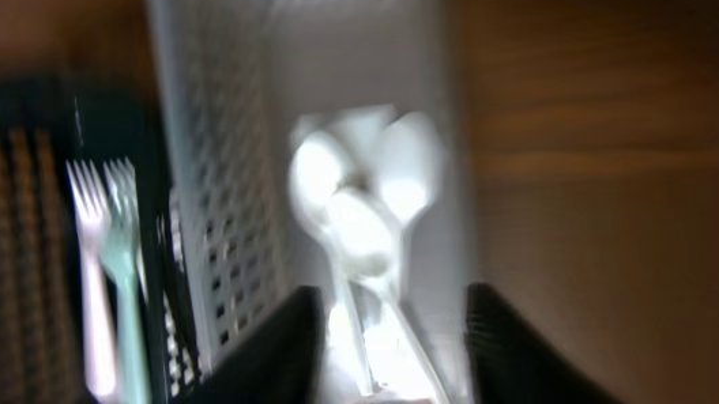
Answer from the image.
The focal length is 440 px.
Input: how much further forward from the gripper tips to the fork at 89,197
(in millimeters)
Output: Looks like 196 millimeters.
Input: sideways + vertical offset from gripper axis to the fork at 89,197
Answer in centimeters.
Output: The gripper should go 21.1 centimeters to the left and 8.4 centimeters down.
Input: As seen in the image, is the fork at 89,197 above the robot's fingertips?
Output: Yes.
